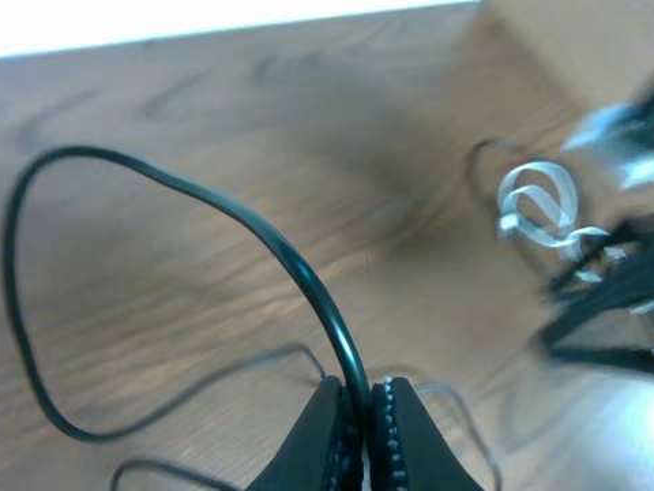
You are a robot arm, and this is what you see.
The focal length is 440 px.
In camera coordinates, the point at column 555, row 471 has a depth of 39.6 centimeters.
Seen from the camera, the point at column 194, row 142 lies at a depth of 45.6 centimeters.
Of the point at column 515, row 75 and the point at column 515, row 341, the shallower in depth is the point at column 515, row 341.
